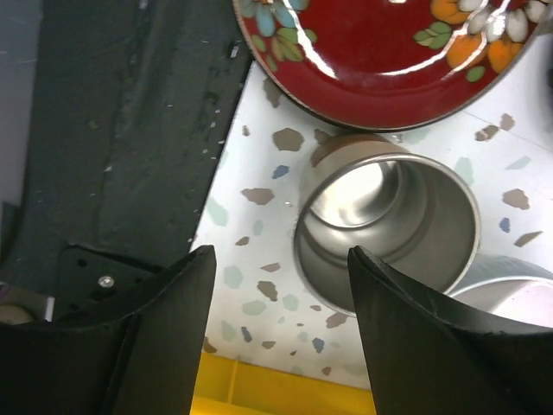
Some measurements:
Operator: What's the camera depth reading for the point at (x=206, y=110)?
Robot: 200 mm
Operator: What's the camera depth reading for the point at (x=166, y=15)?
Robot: 180 mm
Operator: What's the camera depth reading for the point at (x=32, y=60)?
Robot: 189 mm
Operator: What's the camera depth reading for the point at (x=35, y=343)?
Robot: 44 mm
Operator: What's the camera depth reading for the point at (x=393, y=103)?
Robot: 185 mm
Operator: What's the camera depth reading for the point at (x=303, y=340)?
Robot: 270 mm
